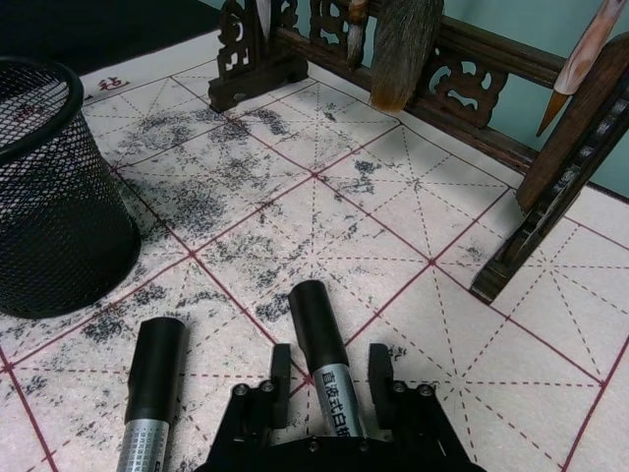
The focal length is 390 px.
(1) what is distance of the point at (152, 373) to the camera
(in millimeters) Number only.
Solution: 165
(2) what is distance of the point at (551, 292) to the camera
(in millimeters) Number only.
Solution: 217
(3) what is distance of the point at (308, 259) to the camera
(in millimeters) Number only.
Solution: 228
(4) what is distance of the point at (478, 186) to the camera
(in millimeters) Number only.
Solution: 273
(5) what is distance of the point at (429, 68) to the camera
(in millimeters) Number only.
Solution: 218
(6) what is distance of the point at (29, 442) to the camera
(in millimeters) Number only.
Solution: 161
